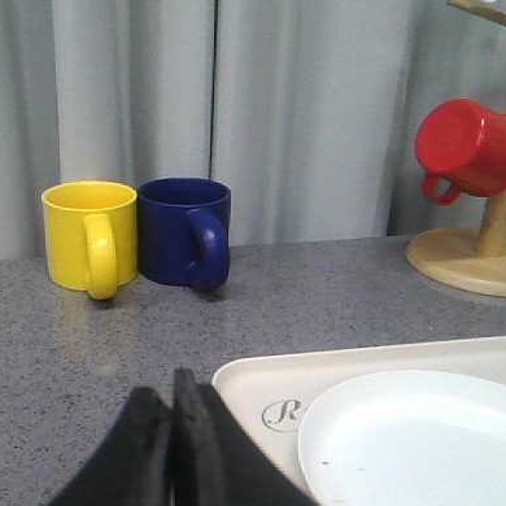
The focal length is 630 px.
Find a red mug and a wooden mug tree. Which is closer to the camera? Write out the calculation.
Red mug: at (475, 148), depth ≈ 51.5 cm
Wooden mug tree: at (487, 260), depth ≈ 62.3 cm
Depths: 51.5 < 62.3
Answer: red mug
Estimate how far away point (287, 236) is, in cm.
71.1
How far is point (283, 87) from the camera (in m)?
0.632
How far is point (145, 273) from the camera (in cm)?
61.6
